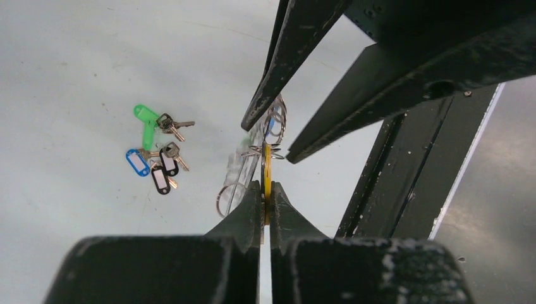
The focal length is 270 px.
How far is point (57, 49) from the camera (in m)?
0.43
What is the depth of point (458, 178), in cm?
44.3
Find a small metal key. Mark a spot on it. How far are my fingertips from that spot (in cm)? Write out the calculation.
Where the fingertips would meet: pixel (267, 187), depth ~ 14.9 cm
Small metal key: pixel (172, 150), depth ~ 43.6 cm
Forward = object depth - fingertip depth = 43.6 - 14.9 = 28.7 cm
Right of the fingertips ~ -15.5 cm
Down from the fingertips ~ -2.2 cm
Straight-line distance = sqrt(forward**2 + right**2 + down**2) = sqrt(28.7**2 + (-15.5)**2 + (-2.2)**2) = 32.7 cm
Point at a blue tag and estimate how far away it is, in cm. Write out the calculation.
Position in the image: (140, 166)
Opposite edges: (129, 150), (147, 176)
Apparent size = sqrt((147 - 129)**2 + (176 - 150)**2) = 32 px
Actual size ~ 4.9 cm
Distance from the camera = focal length * actual size / apparent size = 270 * 4.9 / 32 = 41.3 cm
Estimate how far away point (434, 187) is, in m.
0.44
